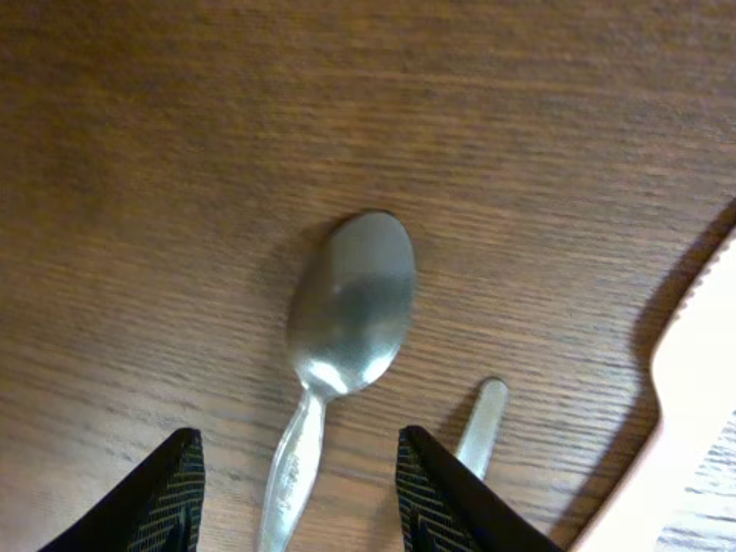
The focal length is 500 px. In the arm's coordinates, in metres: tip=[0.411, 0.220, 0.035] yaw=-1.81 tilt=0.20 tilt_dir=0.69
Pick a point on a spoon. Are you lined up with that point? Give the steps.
Spoon: at (347, 307)
Spot straight below the gripper: (320, 368)
Error right in the picture ≈ 0.006 m
Error up in the picture ≈ 0.017 m
Picture right, in the arm's axes = (cos(yaw), sin(yaw)) = (cos(-1.81), sin(-1.81)) = (-0.237, -0.972)
Picture up, in the arm's axes = (-sin(yaw), cos(yaw)) = (0.972, -0.237)
Move = error right × picture right + error up × picture up = 0.006 × (-0.237, -0.972) + 0.017 × (0.972, -0.237) = (0.015, -0.010) m
Target = tip + move = (0.411, 0.220) + (0.015, -0.010) = (0.426, 0.210) m
Distance to move = √(0.015² + (-0.010)²) = 0.018 m
Lined up (within 0.02 m)? 0.018 < 0.02, so yes
